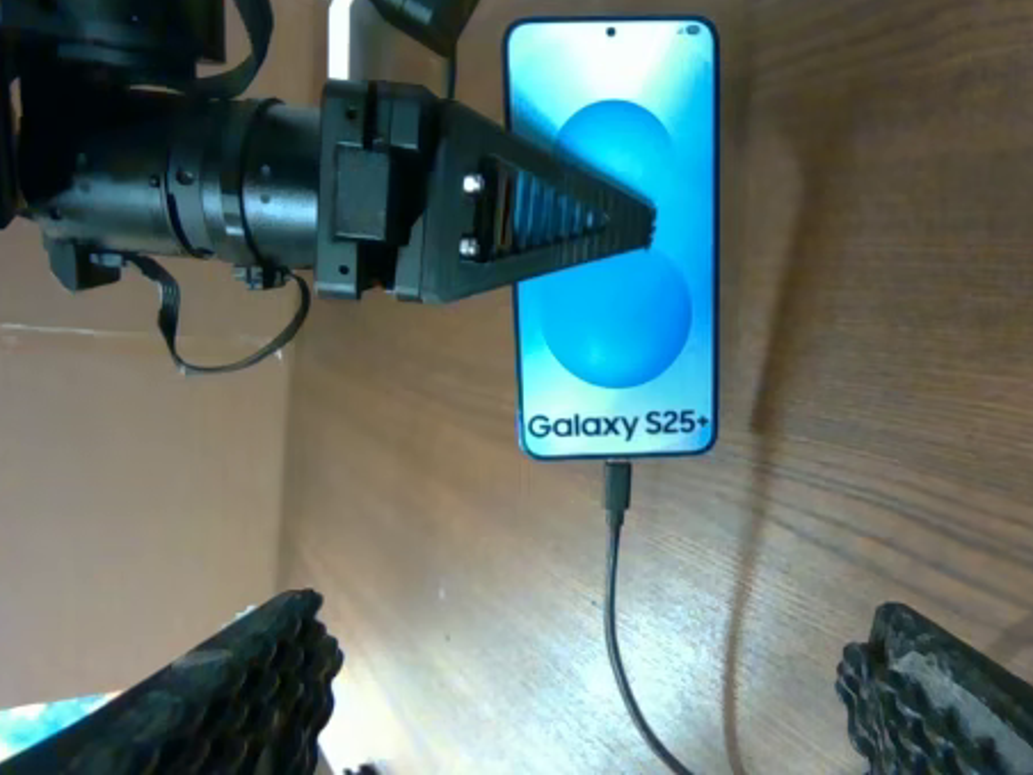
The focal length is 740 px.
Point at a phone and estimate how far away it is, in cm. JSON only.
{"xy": [609, 76], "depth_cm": 25.9}
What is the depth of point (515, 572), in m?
0.43
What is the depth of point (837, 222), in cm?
26.0
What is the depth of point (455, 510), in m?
0.50
